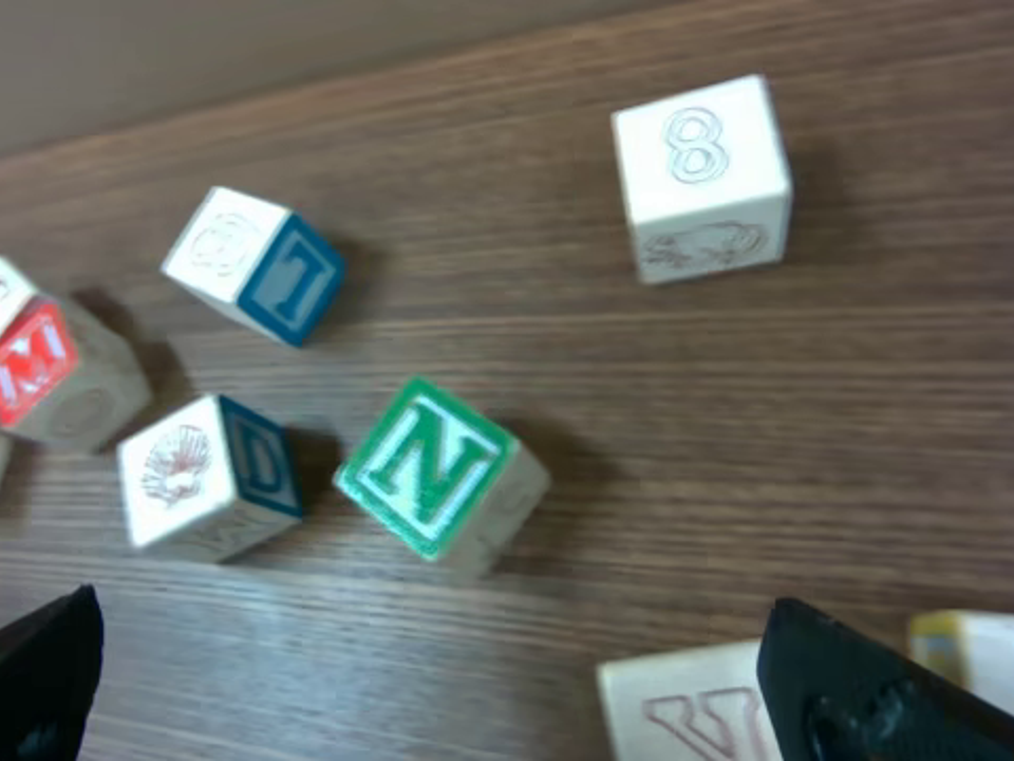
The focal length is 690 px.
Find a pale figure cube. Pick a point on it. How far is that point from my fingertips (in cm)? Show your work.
Where the fingertips would meet: at (429, 630), depth ~ 9.5 cm
Pale figure cube: at (706, 187), depth ~ 13.7 cm
Forward = object depth - fingertip depth = 13.7 - 9.5 = 4.2 cm
Right of the fingertips ~ 5.5 cm
Down from the fingertips ~ -7.3 cm
Straight-line distance = sqrt(forward**2 + right**2 + down**2) = sqrt(4.2**2 + 5.5**2 + (-7.3)**2) = 10.1 cm
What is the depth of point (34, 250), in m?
0.27
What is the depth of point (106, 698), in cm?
18.2
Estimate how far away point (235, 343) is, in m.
0.21
